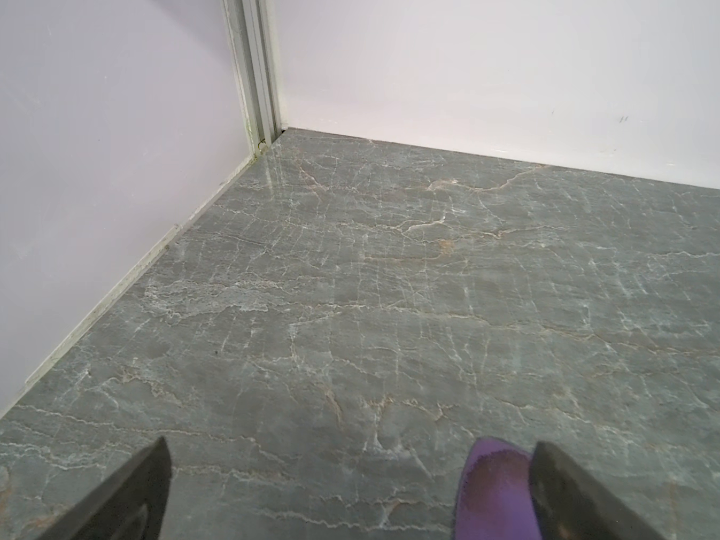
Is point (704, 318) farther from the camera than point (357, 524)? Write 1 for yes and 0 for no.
1
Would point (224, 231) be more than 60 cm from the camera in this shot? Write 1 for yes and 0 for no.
0
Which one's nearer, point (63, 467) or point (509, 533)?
point (509, 533)
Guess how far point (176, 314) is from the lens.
24.7 cm
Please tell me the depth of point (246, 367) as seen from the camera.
22.1 cm
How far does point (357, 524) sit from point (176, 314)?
17.1 cm
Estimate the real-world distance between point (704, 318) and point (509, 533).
20.9 cm
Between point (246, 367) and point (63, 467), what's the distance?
10.1 cm
